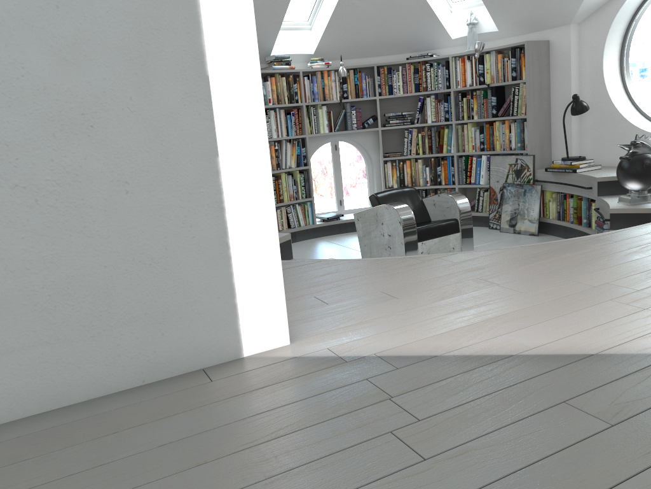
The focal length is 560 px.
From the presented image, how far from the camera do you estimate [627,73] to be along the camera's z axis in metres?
20.5

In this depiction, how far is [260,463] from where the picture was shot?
47.5 inches

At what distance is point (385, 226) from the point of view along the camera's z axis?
16.2 ft

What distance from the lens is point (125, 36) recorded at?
1.52 metres

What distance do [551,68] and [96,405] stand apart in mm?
5946

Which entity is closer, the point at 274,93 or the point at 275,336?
the point at 275,336

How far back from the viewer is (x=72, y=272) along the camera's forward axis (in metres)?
1.53

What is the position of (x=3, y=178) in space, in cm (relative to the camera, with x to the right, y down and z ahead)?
(-81, -12, 143)

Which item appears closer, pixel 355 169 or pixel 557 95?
pixel 557 95

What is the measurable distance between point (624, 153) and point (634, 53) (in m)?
31.0

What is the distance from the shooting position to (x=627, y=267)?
234cm

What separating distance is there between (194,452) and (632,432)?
0.95m

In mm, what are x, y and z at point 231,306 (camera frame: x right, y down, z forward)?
(-292, 244, 1744)

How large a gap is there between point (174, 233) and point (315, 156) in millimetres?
32185

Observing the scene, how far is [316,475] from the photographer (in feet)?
3.76

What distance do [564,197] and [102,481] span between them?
555 centimetres

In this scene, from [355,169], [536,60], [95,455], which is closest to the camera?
[95,455]

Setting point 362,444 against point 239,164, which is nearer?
point 362,444

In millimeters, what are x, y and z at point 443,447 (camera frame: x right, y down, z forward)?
(251, 469, 1201)

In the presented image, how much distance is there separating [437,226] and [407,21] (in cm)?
289

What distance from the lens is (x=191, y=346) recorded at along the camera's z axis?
1701mm

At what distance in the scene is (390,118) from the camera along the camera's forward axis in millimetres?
7063

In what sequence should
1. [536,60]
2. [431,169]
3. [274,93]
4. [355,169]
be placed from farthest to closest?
[355,169], [431,169], [274,93], [536,60]
